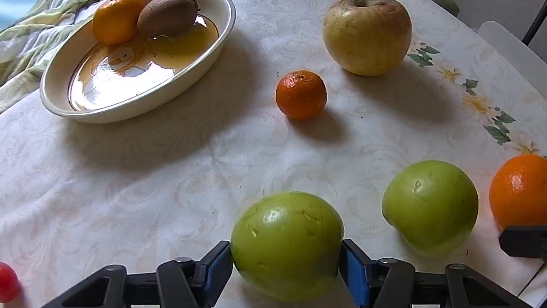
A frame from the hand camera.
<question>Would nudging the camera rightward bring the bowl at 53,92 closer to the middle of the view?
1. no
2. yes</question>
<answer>1.</answer>
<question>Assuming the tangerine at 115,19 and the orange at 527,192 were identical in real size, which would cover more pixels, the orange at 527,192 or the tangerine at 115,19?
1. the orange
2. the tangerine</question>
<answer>1.</answer>
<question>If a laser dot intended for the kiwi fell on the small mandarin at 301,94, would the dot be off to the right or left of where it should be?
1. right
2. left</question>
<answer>1.</answer>
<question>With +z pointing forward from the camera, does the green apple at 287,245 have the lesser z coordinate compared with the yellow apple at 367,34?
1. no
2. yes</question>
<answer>2.</answer>
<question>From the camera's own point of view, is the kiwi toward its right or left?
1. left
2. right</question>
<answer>1.</answer>
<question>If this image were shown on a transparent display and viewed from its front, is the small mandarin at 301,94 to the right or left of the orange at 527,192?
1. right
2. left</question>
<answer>2.</answer>
